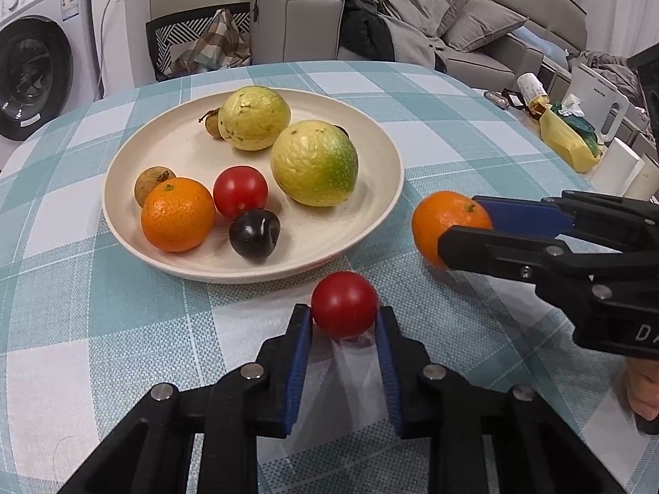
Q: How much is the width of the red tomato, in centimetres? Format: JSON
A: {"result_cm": 2.7}
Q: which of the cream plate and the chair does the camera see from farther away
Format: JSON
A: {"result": "chair"}
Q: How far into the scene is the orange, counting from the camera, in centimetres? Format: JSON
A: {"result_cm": 12.7}
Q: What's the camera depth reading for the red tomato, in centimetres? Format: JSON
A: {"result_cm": 11.2}
